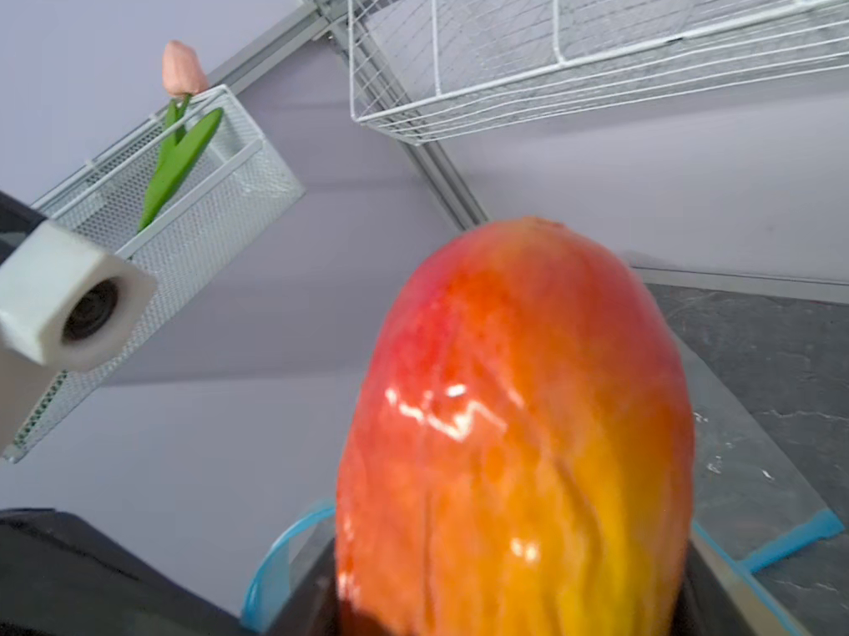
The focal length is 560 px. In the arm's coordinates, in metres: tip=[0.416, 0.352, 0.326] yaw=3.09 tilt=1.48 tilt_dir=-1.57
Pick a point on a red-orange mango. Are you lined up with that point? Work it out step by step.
Red-orange mango: at (519, 440)
Going straight down, the gripper lands at: (501, 572)
Gap right in the picture ≈ 0.022 m
Gap up in the picture ≈ -0.008 m (as if seen from straight overhead; perspective puts the point's pixel above the landing spot)
Picture right, in the arm's axes = (cos(yaw), sin(yaw)) = (cos(3.09), sin(3.09)) = (-0.999, 0.052)
Picture up, in the arm's axes = (-sin(yaw), cos(yaw)) = (-0.052, -0.999)
Move = gap right × picture right + gap up × picture up = 0.022 × (-0.999, 0.052) + (-0.008) × (-0.052, -0.999) = (-0.022, 0.009) m
Goal = tip + move = (0.416, 0.352) + (-0.022, 0.009) = (0.394, 0.361) m
Distance to move = √((-0.022)² + 0.009²) = 0.024 m
Lined up (within 0.02 m)? 0.024 ≥ 0.02, so no
